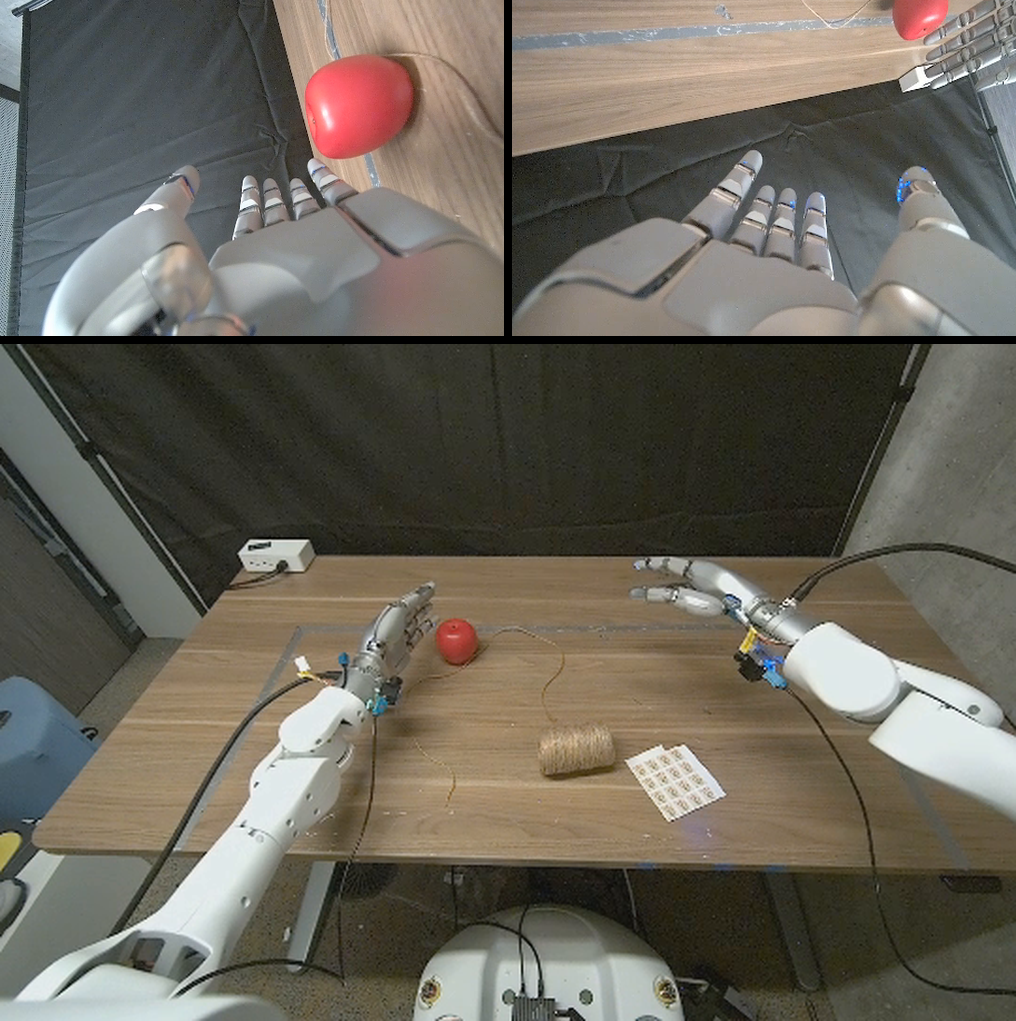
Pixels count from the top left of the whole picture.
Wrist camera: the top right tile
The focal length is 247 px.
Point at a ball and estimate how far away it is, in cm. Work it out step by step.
Location: (919, 10)
Edges: (893, 16), (945, 16)
Size in the image = 945 − 893 = 52 px
True size ≈ 7.1 cm
Distance from the camera = focal length × true size / size in the image = 247 × 7.1 / 52 = 33.7 cm
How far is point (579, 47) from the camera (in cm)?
26.3
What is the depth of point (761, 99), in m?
0.573
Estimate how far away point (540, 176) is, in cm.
43.9
